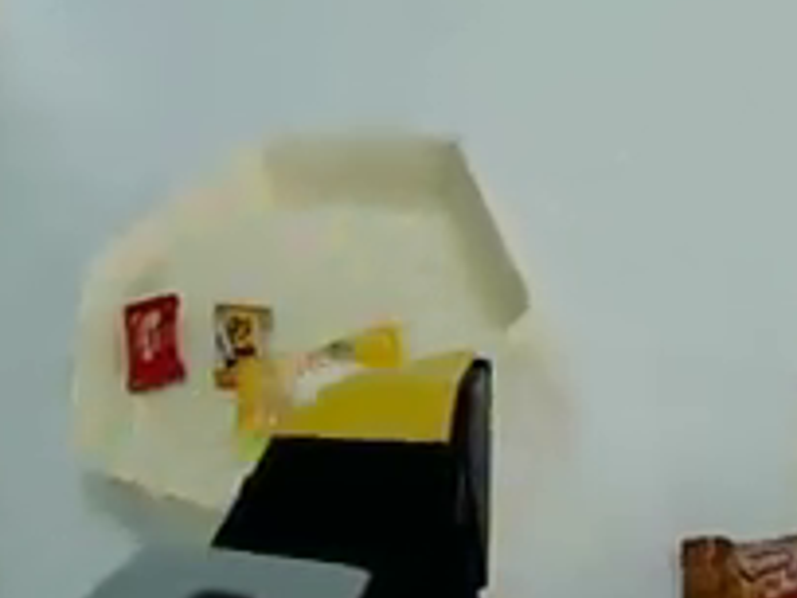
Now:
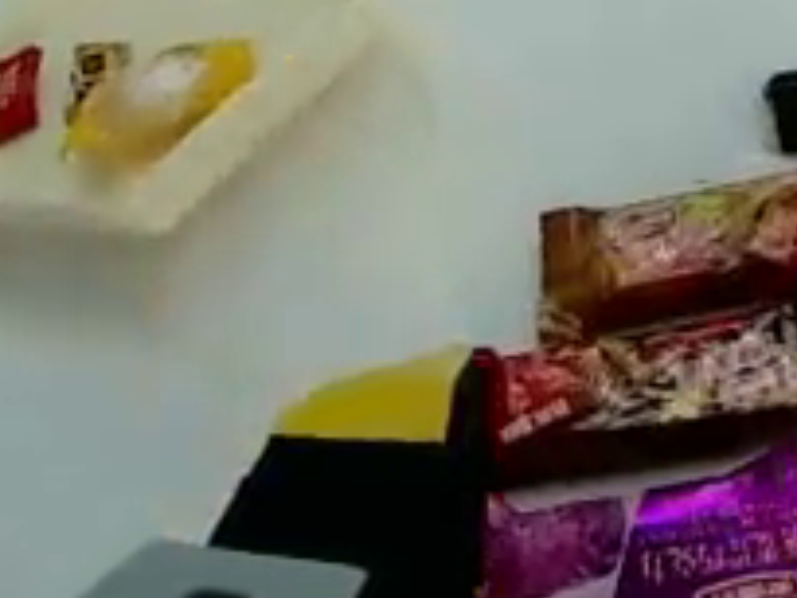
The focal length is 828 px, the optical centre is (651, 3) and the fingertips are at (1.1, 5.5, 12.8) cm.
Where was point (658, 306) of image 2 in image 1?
out of view
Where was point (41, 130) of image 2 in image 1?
[189, 386]
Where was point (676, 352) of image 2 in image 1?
out of view
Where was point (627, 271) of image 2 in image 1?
[757, 597]
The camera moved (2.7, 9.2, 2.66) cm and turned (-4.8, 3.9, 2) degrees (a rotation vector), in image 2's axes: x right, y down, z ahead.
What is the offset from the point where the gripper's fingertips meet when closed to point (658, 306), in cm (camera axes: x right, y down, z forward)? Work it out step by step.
Same point in image 1: out of view, so can't triangulate
Depth ~ 17.4 cm
Right of the camera ~ 0.2 cm
Down from the camera ~ 6.7 cm
From the fingertips = (right, down, depth) - fingertips = (0.2, 6.7, 17.4) - (1.1, 5.5, 12.8) = (-0.9, 1.2, 4.6) cm
Between the fingers? no
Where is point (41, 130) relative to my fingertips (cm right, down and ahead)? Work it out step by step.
Same point in image 1: (189, 386)
Lens distortion: too large to triangulate
Depth ~ 24.8 cm
Right of the camera ~ -23.0 cm
Down from the camera ~ 4.8 cm
From the fingertips = (right, down, depth) - fingertips = (-23.0, 4.8, 24.8) - (1.1, 5.5, 12.8) = (-24.1, -0.7, 12.0) cm
Between the fingers? no
